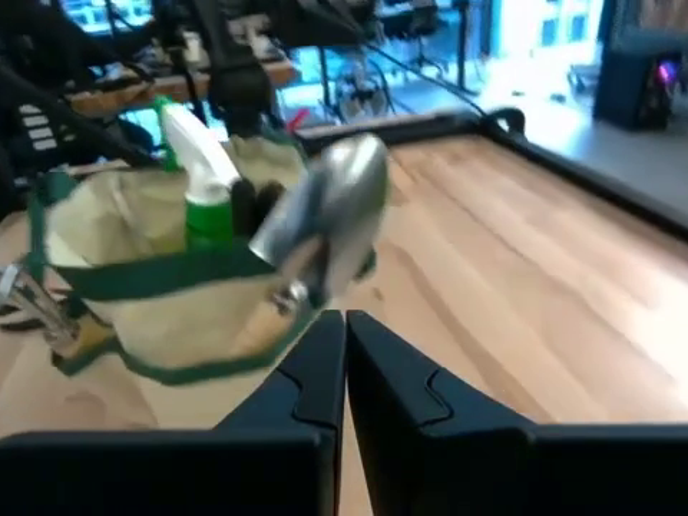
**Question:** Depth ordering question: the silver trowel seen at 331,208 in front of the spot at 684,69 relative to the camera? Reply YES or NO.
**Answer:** YES.

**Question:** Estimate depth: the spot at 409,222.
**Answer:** 20.4 inches.

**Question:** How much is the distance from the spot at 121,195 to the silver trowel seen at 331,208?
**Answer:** 7.3 inches.

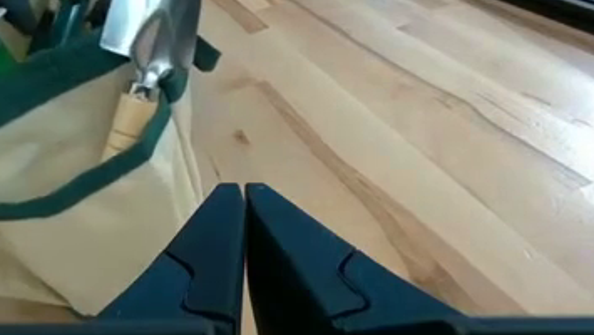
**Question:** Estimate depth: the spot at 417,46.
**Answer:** 18.6 inches.

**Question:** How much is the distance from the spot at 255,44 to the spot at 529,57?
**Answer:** 9.1 inches.

